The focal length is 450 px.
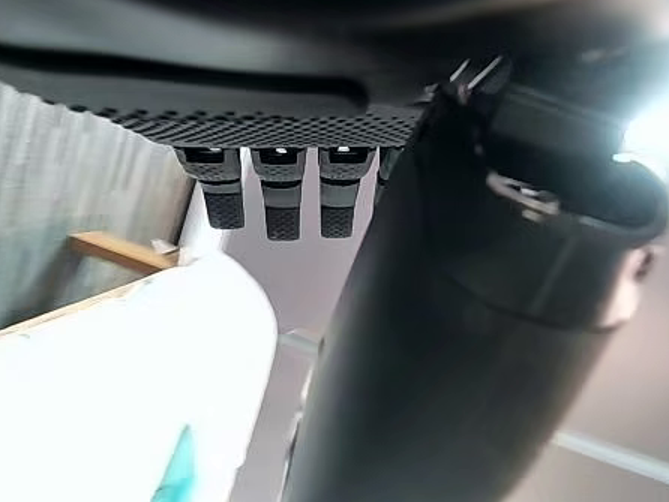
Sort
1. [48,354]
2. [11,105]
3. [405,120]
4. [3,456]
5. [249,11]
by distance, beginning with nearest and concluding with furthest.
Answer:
1. [249,11]
2. [405,120]
3. [3,456]
4. [48,354]
5. [11,105]

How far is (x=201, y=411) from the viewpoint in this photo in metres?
0.698

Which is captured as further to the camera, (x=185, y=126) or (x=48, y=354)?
(x=48, y=354)

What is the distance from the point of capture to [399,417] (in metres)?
0.069

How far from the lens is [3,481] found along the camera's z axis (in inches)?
16.69

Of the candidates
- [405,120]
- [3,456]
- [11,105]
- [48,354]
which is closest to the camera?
[405,120]

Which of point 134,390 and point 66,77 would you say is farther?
point 134,390

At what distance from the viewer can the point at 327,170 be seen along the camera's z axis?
0.155 m

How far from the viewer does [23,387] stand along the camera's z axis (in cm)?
53.4

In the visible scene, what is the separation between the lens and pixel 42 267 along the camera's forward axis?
1.181 meters

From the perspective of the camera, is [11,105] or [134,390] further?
[11,105]

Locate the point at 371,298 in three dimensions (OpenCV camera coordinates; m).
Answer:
(0.006, 0.007, 0.070)

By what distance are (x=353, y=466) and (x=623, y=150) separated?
0.064 meters

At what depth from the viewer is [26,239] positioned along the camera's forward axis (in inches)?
42.50

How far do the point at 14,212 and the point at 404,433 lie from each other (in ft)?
3.933

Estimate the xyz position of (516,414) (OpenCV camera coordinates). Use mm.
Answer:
(25, 22, 65)

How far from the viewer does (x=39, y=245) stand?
1.133 meters

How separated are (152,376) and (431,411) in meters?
0.704

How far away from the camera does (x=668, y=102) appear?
6.0cm

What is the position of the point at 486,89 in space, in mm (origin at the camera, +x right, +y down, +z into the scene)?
(20, -21, 60)

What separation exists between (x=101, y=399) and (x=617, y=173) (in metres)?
0.657

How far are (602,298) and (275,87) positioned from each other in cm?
5.0

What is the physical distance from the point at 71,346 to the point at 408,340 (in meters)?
0.709
